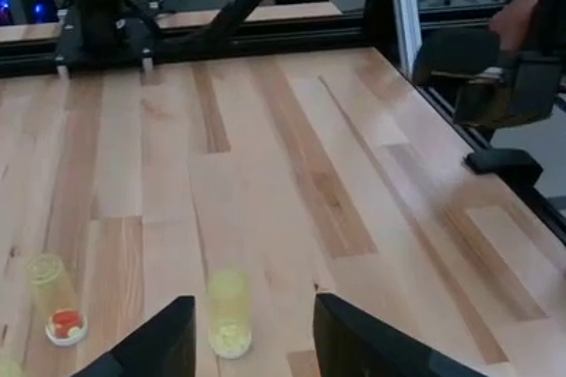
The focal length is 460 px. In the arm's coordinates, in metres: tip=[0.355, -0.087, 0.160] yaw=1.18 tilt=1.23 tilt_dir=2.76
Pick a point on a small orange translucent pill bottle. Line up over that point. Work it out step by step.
Small orange translucent pill bottle: pixel (55, 301)
Going straight down, the gripper lands: below the image
Offset right in the image ≈ -0.110 m
Offset up in the image ≈ 0.115 m
Image right, in the arm's axes = (cos(yaw), sin(yaw)) = (cos(1.18), sin(1.18)) = (0.381, 0.925)
Image up, in the arm's axes = (-sin(yaw), cos(yaw)) = (-0.925, 0.381)
Move = offset right × image right + offset up × image up = -0.110 × (0.381, 0.925) + 0.115 × (-0.925, 0.381) = (-0.148, -0.058) m
Target = tip + move = (0.355, -0.087) + (-0.148, -0.058) = (0.207, -0.145) m
Length of the move = √((-0.148)² + (-0.058)²) = 0.159 m
Already lined up (within 0.02 m)? 0.159 ≥ 0.02, so no
